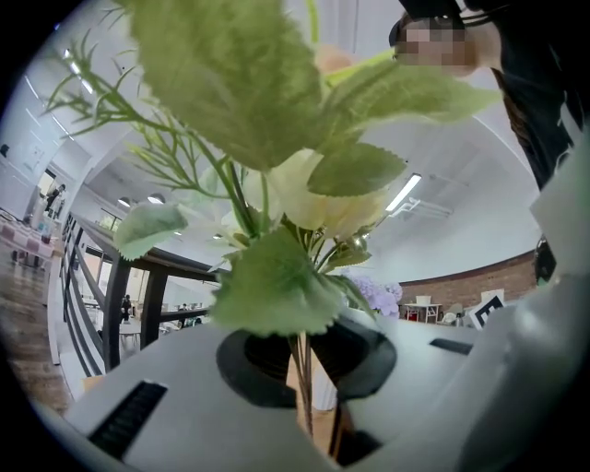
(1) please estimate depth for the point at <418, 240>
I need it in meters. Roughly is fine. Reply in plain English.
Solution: Roughly 3.33 meters from the viewpoint.
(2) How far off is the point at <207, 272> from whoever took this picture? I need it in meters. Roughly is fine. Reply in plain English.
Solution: 0.60 meters.
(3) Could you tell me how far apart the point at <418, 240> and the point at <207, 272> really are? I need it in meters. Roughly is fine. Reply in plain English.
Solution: Somewhere around 4.88 meters.
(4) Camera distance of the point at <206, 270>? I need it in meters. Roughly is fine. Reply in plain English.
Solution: Close to 0.59 meters.
